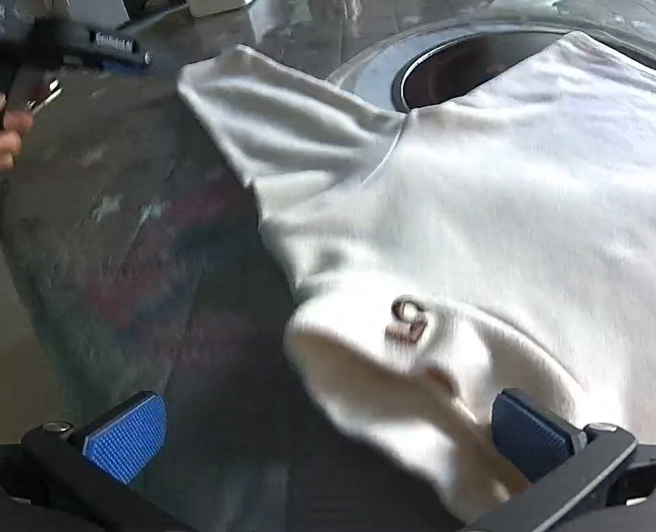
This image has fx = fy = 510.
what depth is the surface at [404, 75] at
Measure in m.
about 0.371 metres
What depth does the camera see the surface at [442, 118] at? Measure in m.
about 0.274 metres
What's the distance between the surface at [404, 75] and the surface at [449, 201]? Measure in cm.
about 18.2 centimetres
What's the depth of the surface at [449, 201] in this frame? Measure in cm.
about 23.3 centimetres
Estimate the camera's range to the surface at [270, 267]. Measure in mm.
about 235 millimetres
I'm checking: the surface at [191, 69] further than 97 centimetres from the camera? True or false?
false
